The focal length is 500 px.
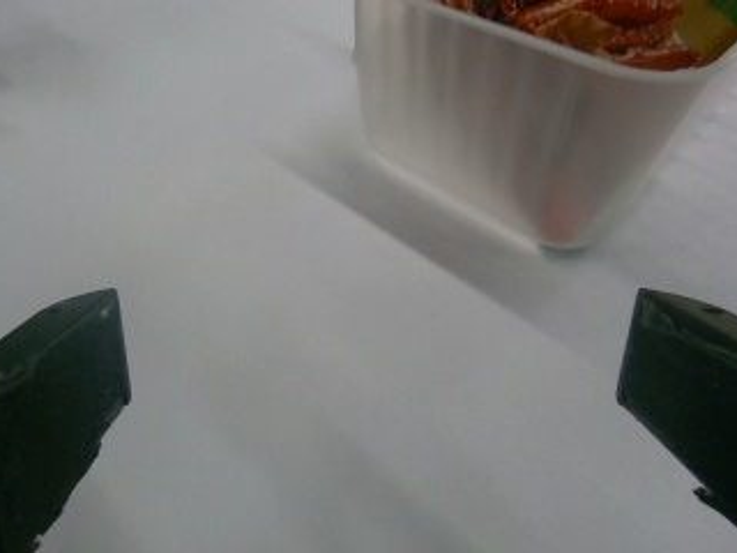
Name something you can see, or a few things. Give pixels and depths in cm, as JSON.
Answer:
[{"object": "tub", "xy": [544, 127], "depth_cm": 17.9}]

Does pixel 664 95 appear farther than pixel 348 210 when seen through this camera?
No

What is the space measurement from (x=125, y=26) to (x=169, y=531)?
0.367 m

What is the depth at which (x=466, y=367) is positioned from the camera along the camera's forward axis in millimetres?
196

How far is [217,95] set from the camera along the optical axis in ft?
1.022

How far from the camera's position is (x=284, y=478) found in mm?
170

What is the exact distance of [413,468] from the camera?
173mm

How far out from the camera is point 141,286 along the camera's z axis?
0.220 metres

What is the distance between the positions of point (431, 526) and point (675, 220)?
7.11 inches

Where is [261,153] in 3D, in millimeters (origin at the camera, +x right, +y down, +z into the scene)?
(-60, -69, 275)

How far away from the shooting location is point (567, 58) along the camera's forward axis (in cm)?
15.5

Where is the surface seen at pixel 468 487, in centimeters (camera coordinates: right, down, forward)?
(3.3, 7.0, 17.0)

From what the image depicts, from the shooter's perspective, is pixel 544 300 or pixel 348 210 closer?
pixel 544 300

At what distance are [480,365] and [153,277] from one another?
14.8 centimetres

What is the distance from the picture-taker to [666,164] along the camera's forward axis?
0.266 metres

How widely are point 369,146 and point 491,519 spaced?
0.185m

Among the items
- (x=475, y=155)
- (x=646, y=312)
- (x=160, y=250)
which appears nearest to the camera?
(x=646, y=312)

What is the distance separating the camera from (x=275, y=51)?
34.4 cm
